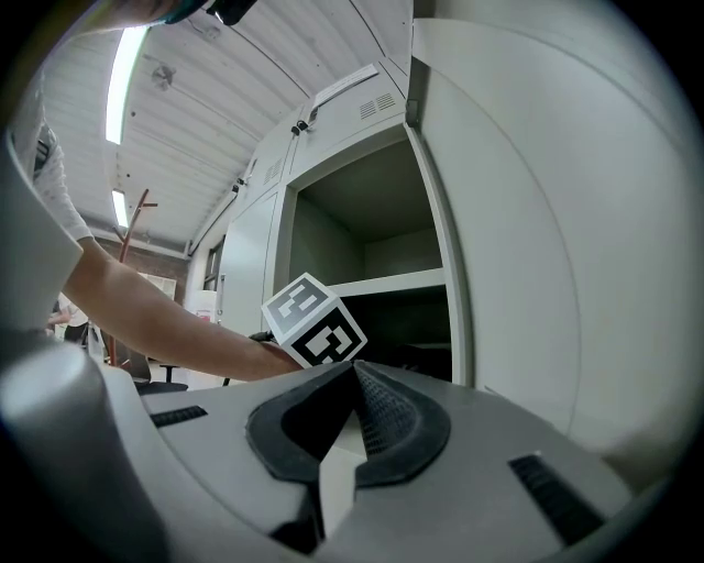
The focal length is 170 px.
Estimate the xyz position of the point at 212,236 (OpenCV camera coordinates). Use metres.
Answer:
(-2.703, -0.815, 2.576)

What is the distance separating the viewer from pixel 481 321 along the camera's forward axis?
10.9cm

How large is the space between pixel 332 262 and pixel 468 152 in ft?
1.251

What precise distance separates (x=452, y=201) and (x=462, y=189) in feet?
0.068

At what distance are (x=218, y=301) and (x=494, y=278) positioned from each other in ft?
1.799

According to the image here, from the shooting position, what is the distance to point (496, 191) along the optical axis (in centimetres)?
7.7

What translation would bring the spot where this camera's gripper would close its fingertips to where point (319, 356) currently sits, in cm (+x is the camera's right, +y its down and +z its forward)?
(-2.4, 1.7, 3.4)

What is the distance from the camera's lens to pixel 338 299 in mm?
145

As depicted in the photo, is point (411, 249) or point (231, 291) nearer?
point (231, 291)

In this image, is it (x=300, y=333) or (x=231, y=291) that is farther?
(x=231, y=291)

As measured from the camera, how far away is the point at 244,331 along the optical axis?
280mm

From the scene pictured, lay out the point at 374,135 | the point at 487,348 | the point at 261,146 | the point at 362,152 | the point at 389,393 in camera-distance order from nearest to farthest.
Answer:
the point at 389,393 → the point at 487,348 → the point at 374,135 → the point at 362,152 → the point at 261,146

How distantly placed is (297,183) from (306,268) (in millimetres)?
178

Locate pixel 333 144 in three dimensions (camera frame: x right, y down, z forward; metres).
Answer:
(-0.036, -0.241, 0.248)

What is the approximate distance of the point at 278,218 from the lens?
11.14 inches

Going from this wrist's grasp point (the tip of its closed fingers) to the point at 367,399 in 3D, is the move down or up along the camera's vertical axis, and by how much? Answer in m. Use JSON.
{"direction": "down", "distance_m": 0.020}

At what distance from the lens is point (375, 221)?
0.490 metres

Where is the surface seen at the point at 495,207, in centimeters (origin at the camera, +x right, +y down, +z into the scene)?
(9.0, -4.6, 8.2)

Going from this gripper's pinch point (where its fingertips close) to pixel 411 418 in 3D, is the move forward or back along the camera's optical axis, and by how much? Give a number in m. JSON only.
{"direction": "back", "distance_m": 0.054}

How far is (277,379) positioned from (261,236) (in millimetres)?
305

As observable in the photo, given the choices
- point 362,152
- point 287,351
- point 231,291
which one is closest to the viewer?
point 287,351

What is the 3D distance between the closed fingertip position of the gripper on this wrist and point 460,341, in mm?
90

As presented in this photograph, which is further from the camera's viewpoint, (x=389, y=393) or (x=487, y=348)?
(x=487, y=348)

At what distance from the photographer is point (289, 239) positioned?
286mm

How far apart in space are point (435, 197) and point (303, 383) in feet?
0.595

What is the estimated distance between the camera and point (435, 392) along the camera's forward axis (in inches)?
2.53

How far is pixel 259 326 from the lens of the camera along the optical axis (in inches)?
10.09
